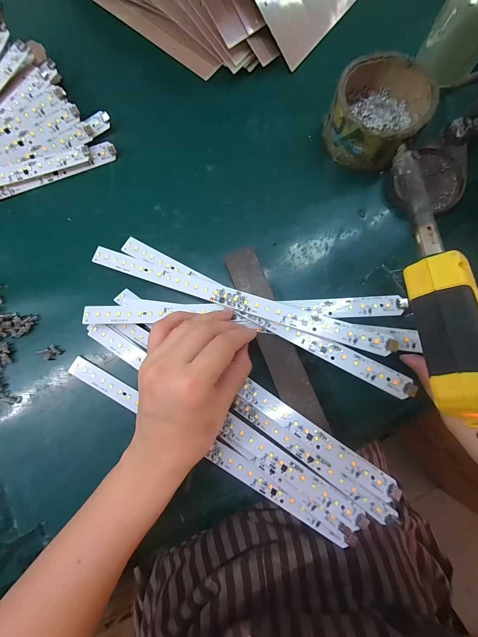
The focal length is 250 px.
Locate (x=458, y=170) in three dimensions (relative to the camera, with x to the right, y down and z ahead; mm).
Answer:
(211, -142, 240)

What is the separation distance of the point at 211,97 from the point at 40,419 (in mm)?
377

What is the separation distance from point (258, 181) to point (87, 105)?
208 millimetres

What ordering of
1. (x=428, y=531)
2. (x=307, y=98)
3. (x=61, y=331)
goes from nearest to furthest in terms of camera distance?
(x=61, y=331) → (x=307, y=98) → (x=428, y=531)

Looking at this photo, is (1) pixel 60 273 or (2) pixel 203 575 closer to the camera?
(1) pixel 60 273

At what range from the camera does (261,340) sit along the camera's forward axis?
0.22 metres

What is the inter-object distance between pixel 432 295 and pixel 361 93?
9.92 inches

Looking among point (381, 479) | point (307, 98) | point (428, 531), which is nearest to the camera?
point (381, 479)

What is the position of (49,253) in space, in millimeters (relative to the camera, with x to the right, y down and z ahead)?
(-195, -67, 258)

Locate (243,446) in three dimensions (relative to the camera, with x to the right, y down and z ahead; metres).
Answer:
(0.004, 0.111, 0.216)

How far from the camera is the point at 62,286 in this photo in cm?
25.3

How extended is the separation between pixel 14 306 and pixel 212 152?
0.850 feet

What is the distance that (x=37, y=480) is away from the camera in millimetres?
227

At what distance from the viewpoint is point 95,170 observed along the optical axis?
27.2 centimetres

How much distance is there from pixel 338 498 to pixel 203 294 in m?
0.20

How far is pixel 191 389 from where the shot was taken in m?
0.15

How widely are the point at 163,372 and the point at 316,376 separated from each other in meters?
0.14

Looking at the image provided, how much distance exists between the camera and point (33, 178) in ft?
0.87

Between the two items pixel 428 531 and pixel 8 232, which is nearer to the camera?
pixel 8 232

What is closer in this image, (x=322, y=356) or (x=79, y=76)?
(x=322, y=356)

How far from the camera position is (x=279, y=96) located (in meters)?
0.28

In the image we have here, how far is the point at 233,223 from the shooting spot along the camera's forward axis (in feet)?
0.84

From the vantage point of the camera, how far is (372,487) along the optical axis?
0.607ft
